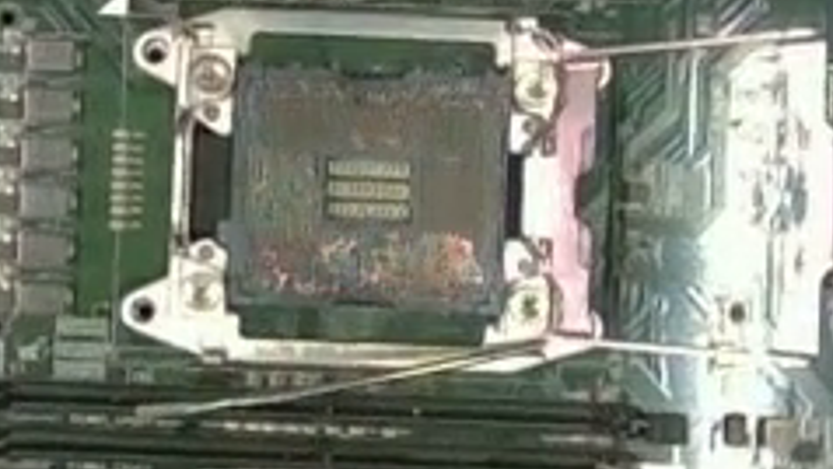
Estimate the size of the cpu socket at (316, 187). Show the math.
Real span ~ 8.6 cm
Edge pixels: (173, 183), (579, 195)
Apparent span = sqrt((579 - 173)**2 + (195 - 183)**2) = 406 px
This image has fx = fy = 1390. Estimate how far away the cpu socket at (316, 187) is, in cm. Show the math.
Distance from the camera = focal length * real span / apparent span = 1390 * 8.6 / 406 = 29.4 cm
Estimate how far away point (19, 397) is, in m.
0.295
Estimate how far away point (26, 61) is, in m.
0.300
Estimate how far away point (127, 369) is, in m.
0.300
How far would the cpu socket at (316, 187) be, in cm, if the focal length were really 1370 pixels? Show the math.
Distance from the camera = focal length * real span / apparent span = 1370 * 8.6 / 406 = 29.0 cm
